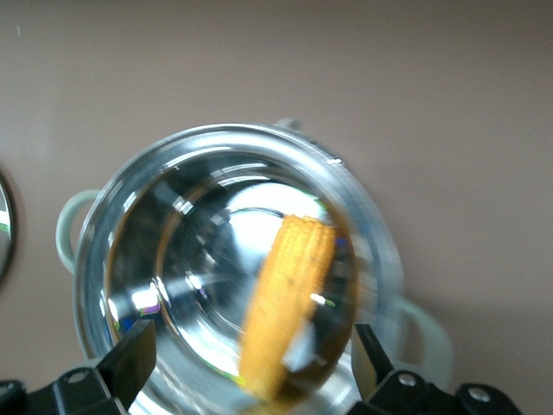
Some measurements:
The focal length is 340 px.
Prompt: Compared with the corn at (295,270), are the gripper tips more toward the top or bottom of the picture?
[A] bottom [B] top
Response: A

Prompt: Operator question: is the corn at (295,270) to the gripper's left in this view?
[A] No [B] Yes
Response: A

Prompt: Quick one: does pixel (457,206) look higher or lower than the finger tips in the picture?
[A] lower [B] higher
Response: B

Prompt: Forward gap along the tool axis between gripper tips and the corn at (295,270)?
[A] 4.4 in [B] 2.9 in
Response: A

